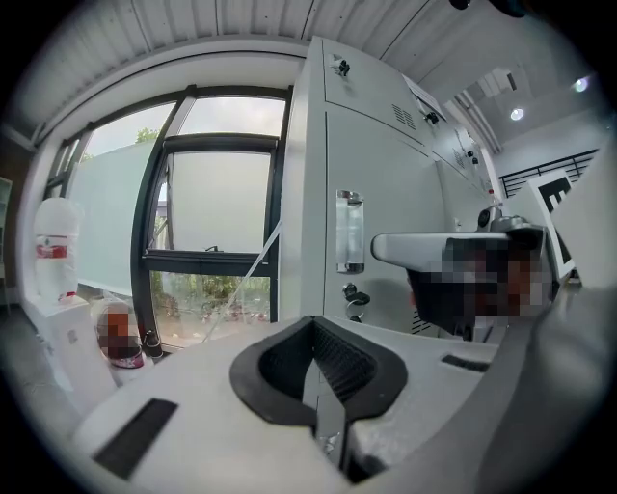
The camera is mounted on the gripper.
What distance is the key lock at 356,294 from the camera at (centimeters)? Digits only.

16.6

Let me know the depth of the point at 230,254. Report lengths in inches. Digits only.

30.4

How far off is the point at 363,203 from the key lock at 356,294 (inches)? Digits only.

4.8

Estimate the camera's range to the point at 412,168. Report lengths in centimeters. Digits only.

22.8

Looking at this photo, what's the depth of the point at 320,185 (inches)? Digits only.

6.9

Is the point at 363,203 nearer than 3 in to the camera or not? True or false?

False

